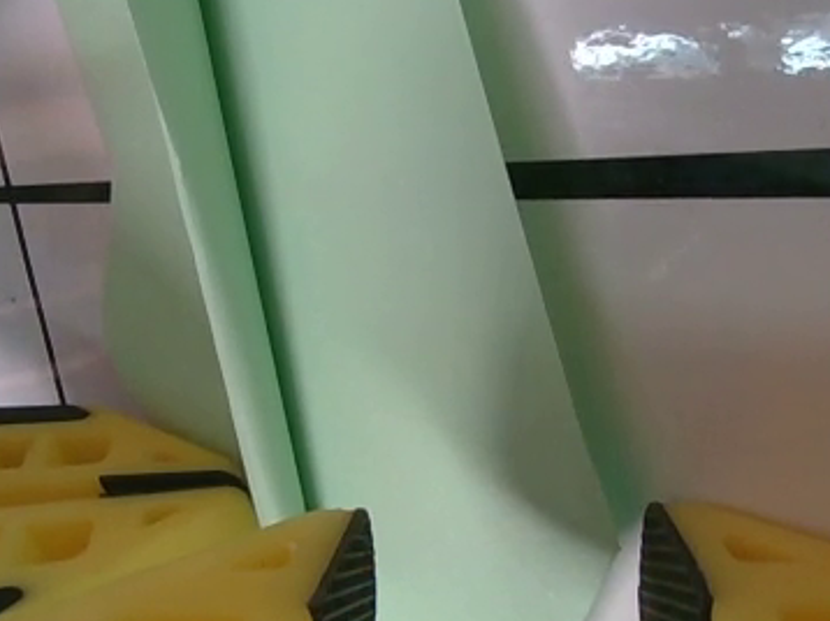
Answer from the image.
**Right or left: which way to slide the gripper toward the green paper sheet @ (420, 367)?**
Left

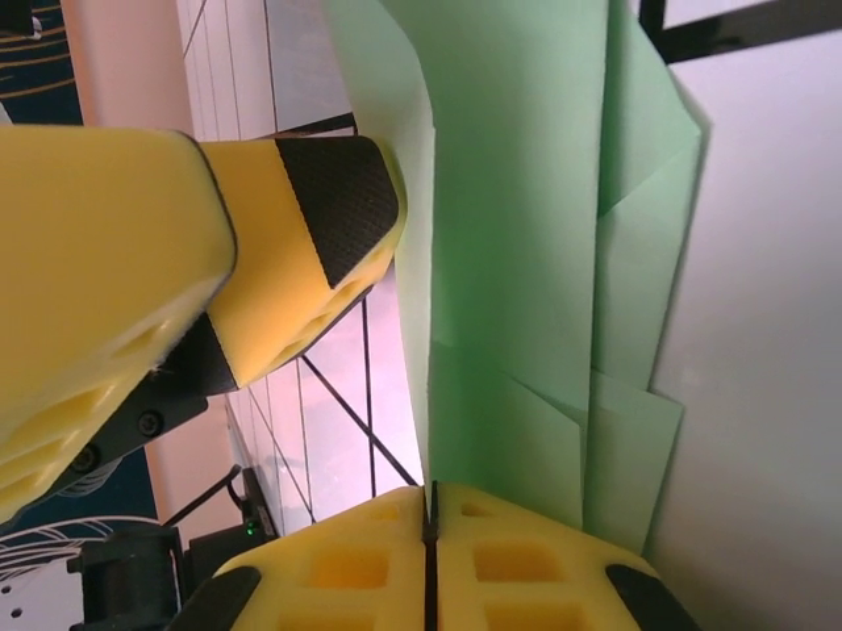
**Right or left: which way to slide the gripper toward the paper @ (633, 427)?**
Right

